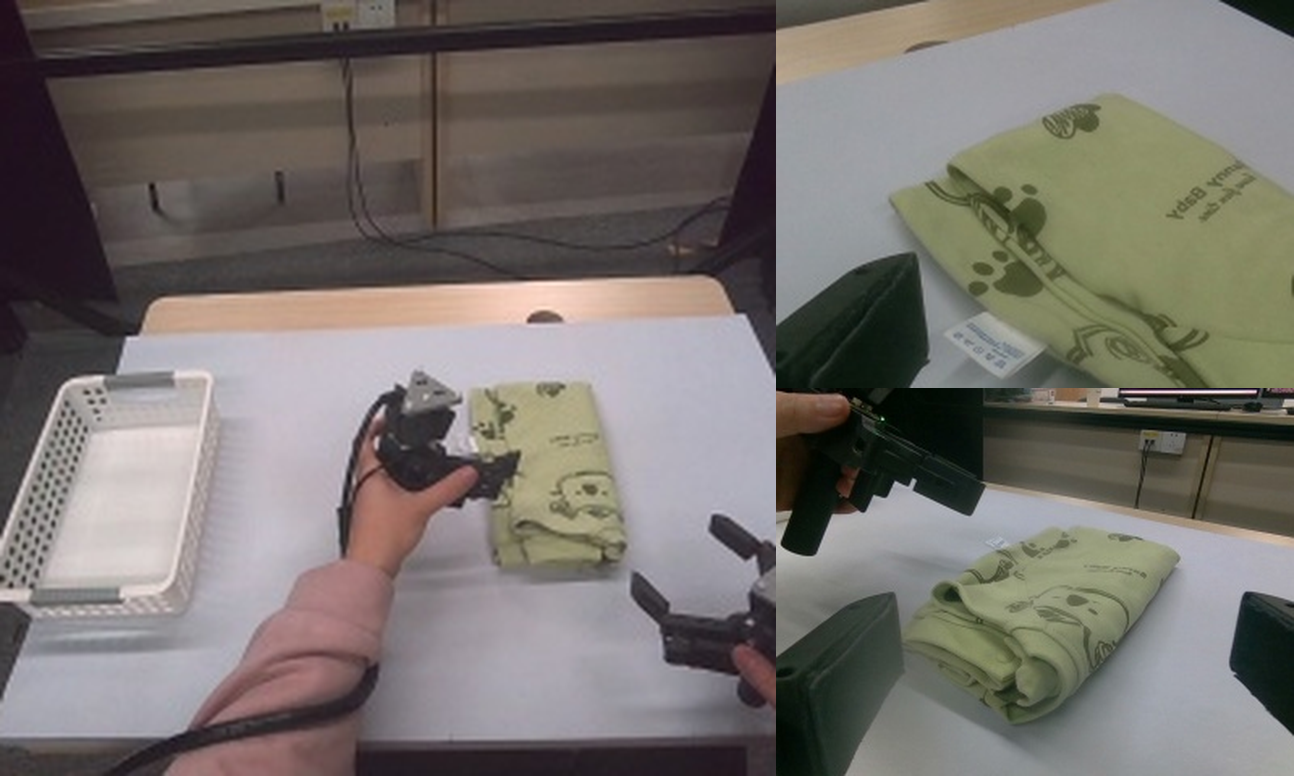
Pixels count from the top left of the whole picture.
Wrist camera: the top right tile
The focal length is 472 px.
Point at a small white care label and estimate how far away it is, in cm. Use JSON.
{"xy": [993, 345], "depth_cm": 14.6}
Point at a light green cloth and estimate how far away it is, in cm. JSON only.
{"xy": [1177, 250], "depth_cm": 18.2}
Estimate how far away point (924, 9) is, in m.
0.359
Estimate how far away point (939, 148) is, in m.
0.229
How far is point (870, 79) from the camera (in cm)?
25.6
